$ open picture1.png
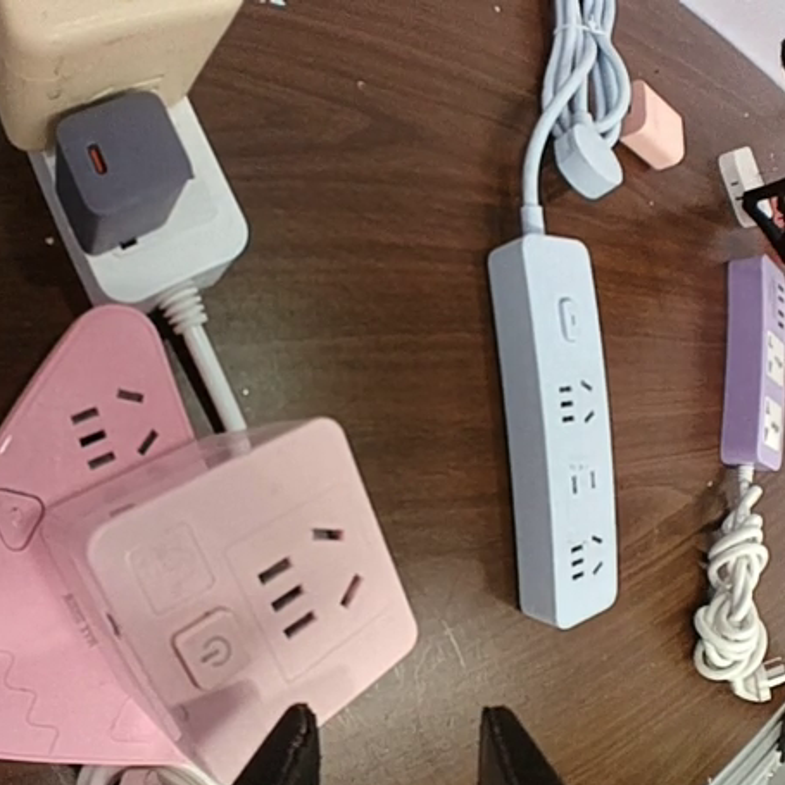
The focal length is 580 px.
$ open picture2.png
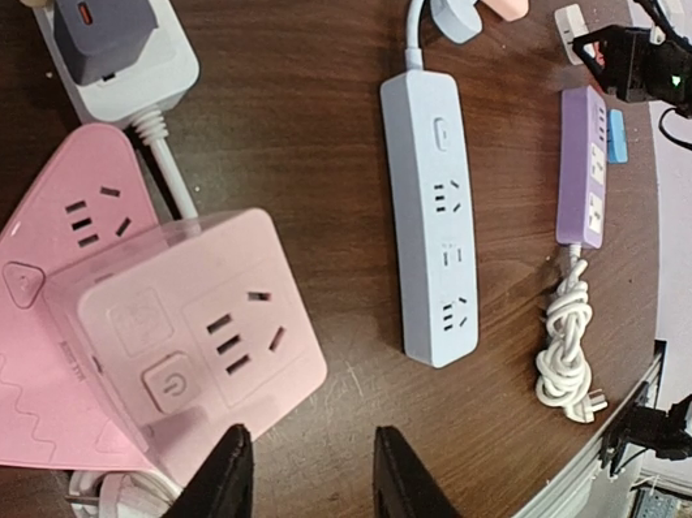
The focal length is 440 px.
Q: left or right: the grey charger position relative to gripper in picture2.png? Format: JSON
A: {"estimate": "left"}
